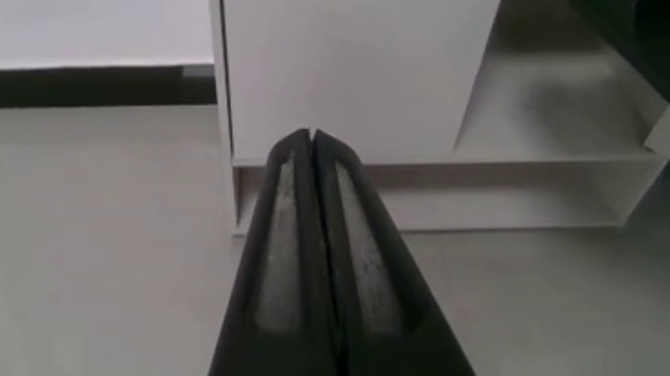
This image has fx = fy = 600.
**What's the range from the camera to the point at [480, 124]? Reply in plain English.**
Roughly 602 mm from the viewpoint.

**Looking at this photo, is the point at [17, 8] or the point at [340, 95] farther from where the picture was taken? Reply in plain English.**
The more distant is the point at [17, 8].

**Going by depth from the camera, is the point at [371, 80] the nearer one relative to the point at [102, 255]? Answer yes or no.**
Yes.

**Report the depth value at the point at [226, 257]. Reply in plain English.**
The camera is 632 mm from the point at [226, 257].

